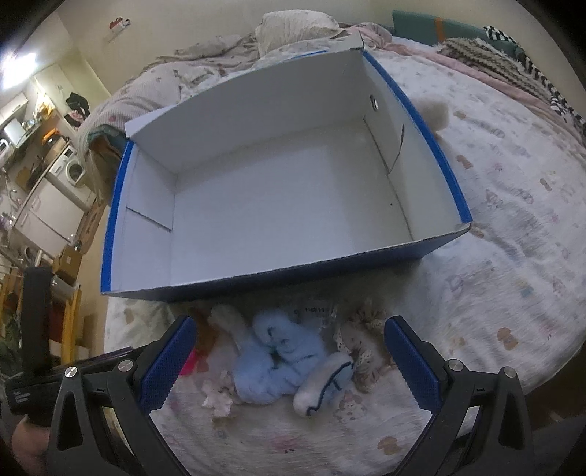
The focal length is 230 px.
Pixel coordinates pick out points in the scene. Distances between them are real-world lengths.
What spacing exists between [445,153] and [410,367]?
0.322m

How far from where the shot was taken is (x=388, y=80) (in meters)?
0.152

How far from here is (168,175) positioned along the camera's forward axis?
1.057 ft

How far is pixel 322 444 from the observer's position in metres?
0.152

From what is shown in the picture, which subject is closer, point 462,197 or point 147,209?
point 462,197

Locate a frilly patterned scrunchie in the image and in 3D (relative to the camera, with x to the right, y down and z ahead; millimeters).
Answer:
[362,348], at (63, 84, 181)

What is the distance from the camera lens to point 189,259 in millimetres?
292

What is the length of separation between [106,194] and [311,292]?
794mm

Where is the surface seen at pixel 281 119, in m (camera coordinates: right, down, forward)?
(-0.014, -0.186, 0.273)

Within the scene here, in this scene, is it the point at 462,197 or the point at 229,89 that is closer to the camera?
the point at 462,197

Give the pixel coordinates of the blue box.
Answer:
(255, 190)

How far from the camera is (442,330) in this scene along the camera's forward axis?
171 mm

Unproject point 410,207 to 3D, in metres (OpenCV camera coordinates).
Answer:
(0.127, -0.050, 0.216)

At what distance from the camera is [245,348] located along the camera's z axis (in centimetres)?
18.9

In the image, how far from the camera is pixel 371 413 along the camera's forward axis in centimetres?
15.6

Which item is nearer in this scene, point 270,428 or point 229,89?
point 270,428

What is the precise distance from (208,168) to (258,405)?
33.6 cm

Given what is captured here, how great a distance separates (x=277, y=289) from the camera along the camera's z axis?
240 mm

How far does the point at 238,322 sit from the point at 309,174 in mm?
198

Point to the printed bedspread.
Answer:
(512, 219)

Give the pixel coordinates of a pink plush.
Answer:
[189, 360]
